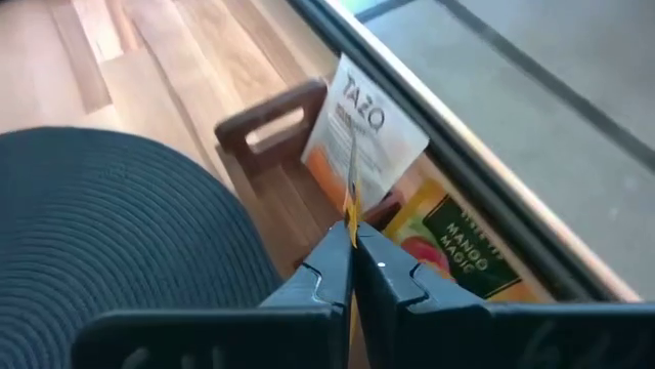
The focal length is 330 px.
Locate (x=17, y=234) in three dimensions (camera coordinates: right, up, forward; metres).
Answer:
(-0.211, -0.035, 0.226)

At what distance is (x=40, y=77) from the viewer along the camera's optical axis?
0.297m

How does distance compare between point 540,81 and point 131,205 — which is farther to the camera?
point 540,81

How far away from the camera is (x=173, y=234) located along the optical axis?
8.72 inches

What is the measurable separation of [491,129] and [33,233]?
1327 mm

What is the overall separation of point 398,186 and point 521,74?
1.438 meters

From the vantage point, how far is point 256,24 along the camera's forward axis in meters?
0.318

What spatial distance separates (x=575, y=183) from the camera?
1.127m

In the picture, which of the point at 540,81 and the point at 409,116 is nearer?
the point at 409,116

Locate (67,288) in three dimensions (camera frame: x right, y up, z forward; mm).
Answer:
(-163, -66, 208)

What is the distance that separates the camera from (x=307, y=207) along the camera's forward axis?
223mm

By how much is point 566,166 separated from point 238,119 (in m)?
1.314

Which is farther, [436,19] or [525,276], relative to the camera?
[436,19]

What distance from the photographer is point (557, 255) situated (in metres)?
0.187

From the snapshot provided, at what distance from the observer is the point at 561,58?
139.6cm

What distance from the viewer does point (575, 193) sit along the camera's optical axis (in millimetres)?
1111

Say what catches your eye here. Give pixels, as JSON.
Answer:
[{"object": "thin yellow sachet", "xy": [351, 209]}]

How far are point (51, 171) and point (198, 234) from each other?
0.132 metres
